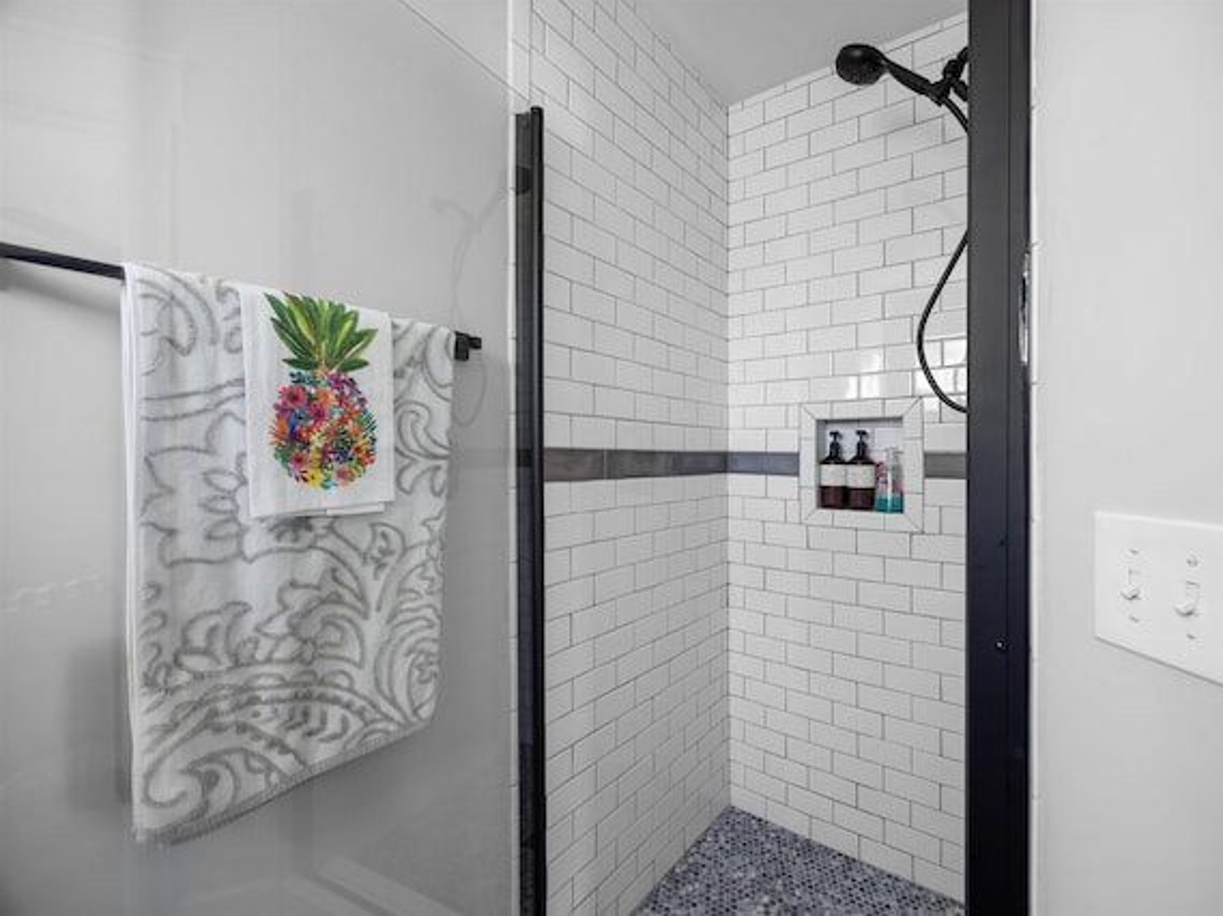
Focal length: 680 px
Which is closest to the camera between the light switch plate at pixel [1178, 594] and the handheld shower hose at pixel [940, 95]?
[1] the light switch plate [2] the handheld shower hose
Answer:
[1]
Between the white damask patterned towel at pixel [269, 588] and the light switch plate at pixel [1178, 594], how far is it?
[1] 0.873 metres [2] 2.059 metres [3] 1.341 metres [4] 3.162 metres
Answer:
[1]
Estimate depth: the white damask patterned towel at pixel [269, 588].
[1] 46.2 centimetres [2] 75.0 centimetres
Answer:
[2]
